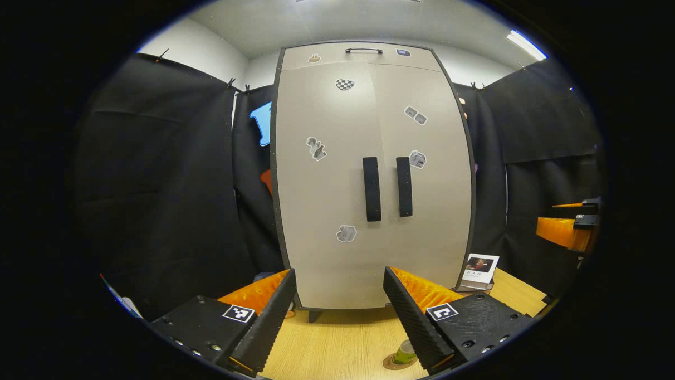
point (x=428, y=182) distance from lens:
37.7 centimetres
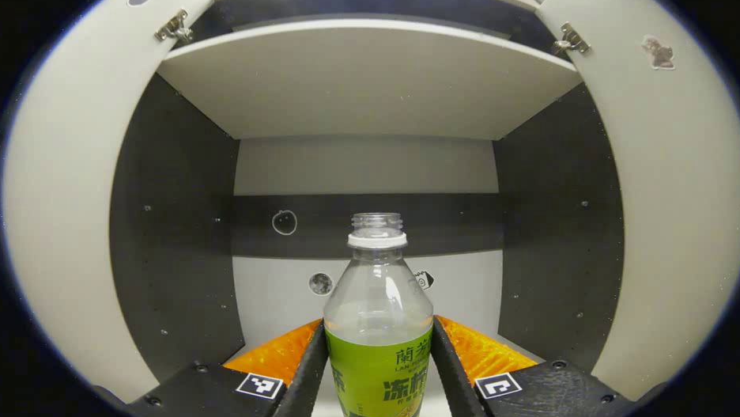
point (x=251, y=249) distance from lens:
37.9 centimetres
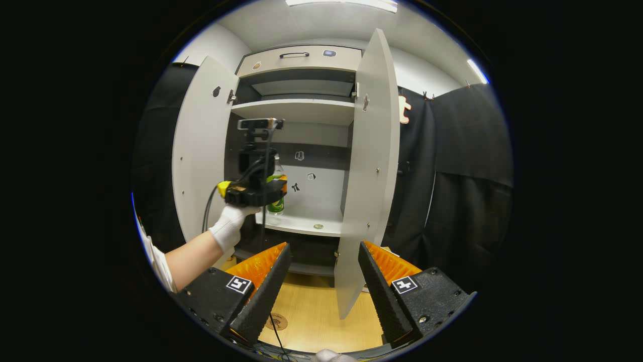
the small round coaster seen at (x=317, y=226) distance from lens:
54.6 centimetres
